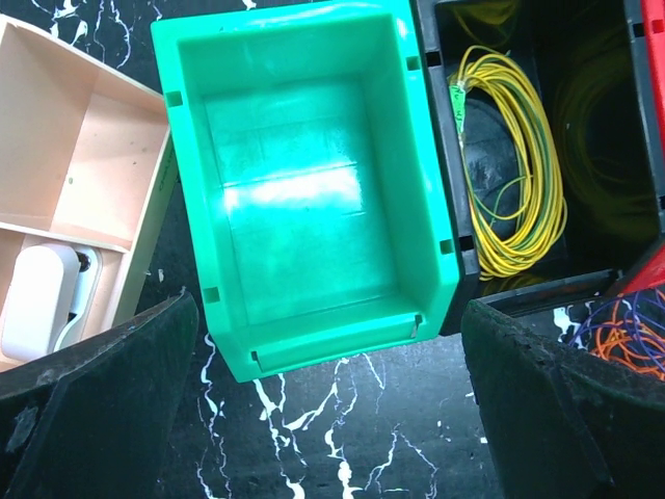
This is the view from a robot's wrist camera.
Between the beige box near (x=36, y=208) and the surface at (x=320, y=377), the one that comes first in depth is the beige box near (x=36, y=208).
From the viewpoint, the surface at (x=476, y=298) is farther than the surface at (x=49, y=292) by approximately 0.05 m.
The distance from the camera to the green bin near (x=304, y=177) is 0.28 m.
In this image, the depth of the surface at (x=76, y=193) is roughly 0.27 m.
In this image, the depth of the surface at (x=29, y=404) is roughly 0.07 m.
